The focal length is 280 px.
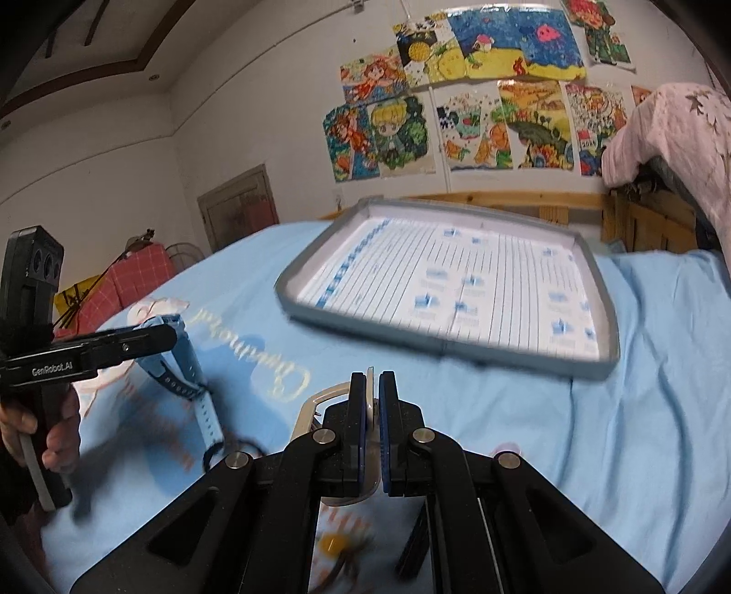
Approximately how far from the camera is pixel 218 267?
0.433 meters

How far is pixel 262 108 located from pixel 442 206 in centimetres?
146.9

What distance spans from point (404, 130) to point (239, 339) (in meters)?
1.085

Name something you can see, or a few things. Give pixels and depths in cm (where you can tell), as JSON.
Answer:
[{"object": "grey-rimmed tray", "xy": [608, 329], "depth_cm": 20.0}, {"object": "clear plastic hair clip", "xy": [315, 402]}]

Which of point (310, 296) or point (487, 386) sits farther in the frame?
point (310, 296)

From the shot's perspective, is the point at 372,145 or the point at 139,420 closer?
the point at 139,420

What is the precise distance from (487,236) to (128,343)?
0.408m

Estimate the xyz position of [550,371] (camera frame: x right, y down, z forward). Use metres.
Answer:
(0.149, 0.051, 0.190)

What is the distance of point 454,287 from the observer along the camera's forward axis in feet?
0.985

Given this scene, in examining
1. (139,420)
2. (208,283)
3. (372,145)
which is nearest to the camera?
(139,420)

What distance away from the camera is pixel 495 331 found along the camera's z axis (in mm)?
248

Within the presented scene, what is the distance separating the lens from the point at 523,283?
0.934ft

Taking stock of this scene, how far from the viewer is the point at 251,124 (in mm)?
1308

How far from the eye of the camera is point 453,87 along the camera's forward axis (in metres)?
0.804

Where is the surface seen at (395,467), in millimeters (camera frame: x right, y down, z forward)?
(8, 44, 70)

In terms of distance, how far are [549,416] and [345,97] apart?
136.4cm

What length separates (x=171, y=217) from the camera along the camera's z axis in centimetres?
188.0

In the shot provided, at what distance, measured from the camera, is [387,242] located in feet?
1.253
